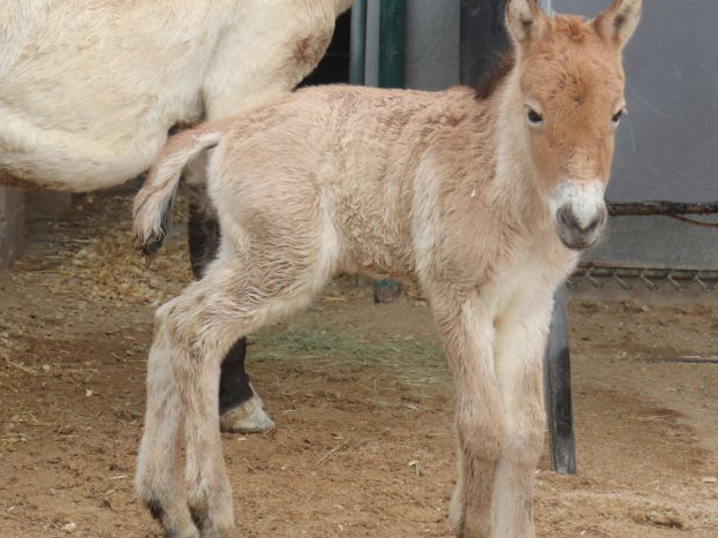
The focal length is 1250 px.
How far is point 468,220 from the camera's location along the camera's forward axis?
12.5 feet

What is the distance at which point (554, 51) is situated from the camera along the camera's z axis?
11.8ft

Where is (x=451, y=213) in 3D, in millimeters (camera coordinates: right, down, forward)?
(285, -171, 3848)

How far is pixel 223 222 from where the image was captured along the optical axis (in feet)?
13.5

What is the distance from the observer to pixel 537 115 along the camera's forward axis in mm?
3568

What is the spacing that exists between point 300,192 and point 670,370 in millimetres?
3047

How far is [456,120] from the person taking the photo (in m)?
4.06

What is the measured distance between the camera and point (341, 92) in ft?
14.0

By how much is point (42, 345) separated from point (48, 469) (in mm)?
1831

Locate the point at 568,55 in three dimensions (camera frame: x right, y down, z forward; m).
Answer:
(0.60, -0.61, 3.54)

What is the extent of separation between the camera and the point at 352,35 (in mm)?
7575

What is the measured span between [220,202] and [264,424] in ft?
5.04

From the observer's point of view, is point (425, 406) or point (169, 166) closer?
point (169, 166)

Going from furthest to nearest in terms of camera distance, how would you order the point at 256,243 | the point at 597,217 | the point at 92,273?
1. the point at 92,273
2. the point at 256,243
3. the point at 597,217

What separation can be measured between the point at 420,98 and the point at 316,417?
181cm

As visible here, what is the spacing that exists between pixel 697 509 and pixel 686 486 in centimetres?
26

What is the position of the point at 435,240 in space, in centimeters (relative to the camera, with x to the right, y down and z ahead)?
(24, -9, 385)

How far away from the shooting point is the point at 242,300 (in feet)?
13.1

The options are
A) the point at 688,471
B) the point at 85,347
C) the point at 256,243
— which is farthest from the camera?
the point at 85,347

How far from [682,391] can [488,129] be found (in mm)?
2592

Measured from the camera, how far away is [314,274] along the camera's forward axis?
4004 mm

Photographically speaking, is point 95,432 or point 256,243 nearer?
point 256,243
